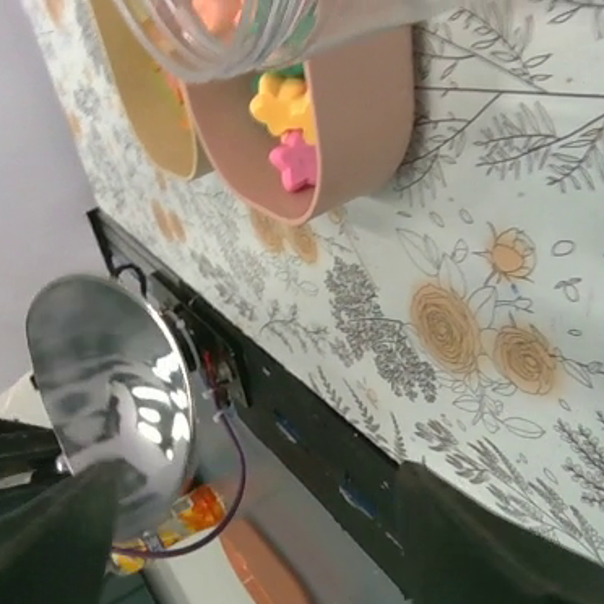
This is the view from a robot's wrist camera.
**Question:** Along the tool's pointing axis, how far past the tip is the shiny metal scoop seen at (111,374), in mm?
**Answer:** approx. 41 millimeters

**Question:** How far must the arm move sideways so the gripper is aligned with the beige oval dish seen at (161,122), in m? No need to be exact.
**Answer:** left by 0.05 meters

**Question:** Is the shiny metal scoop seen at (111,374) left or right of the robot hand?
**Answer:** left

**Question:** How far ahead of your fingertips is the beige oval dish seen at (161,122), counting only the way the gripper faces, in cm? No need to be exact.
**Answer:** approx. 25 centimeters

